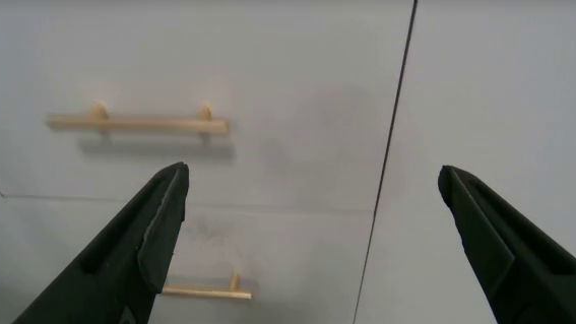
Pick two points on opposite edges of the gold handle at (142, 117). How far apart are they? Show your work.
True span: about 15.6 cm
Opposite edges: (49, 115), (226, 120)
Apparent span = sqrt((226 - 49)^2 + (120 - 115)^2) = 177 px
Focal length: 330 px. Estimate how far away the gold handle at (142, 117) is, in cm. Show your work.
Distance from the camera = focal length * true span / apparent span = 330 * 15.6 / 177 = 29.1 cm
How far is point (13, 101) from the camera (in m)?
0.283
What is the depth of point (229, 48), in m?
0.250
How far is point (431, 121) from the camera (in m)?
0.289
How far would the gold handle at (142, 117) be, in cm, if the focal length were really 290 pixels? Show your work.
Distance from the camera = focal length * true span / apparent span = 290 * 15.6 / 177 = 25.6 cm
